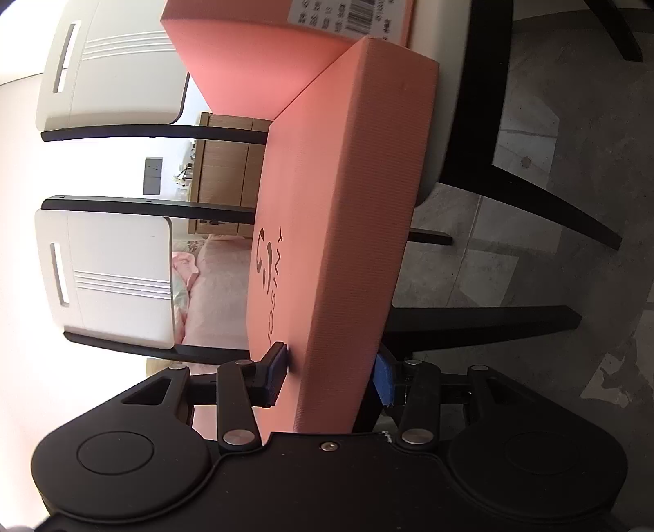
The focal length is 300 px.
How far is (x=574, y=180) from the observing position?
14.25 inches

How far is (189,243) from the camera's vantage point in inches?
48.18

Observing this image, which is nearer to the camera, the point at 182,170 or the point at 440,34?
the point at 440,34

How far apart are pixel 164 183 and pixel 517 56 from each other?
1.351m

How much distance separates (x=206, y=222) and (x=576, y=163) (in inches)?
38.36

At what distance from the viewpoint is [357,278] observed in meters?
0.101

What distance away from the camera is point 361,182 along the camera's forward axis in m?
0.092

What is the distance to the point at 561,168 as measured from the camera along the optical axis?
1.255 feet

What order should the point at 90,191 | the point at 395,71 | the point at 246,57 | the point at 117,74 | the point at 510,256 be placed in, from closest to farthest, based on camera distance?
the point at 395,71
the point at 246,57
the point at 117,74
the point at 510,256
the point at 90,191

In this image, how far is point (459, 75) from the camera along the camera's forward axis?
106 millimetres

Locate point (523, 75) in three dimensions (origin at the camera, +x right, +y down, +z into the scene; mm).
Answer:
(376, -390, 413)

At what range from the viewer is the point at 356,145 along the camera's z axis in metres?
0.088

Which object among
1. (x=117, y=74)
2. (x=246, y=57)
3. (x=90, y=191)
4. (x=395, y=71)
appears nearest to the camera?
(x=395, y=71)

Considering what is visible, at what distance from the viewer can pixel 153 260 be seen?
0.485m

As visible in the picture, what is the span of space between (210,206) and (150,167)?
37.54 inches

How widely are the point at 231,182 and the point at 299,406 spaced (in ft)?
2.956

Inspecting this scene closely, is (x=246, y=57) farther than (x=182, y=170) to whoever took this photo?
No

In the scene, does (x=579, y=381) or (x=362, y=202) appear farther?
(x=579, y=381)

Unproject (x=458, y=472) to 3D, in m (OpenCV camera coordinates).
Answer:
(0.024, 0.037, 0.045)

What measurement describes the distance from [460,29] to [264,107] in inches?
9.07

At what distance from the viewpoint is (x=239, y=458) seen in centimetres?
5.1

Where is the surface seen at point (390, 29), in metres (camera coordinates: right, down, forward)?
(0.027, -0.115, 0.107)

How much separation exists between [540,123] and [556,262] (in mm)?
252
